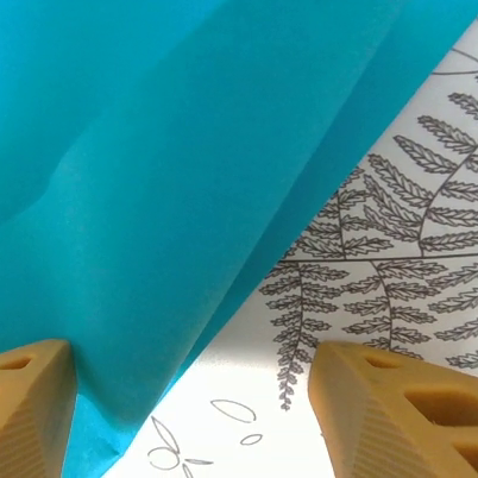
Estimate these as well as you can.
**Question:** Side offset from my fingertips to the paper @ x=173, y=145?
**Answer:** About 4 millimetres left.

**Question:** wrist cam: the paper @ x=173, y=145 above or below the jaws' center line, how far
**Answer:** Offset is 45 millimetres up.

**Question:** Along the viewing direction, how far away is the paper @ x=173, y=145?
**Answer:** It's roughly 77 millimetres from the lens.

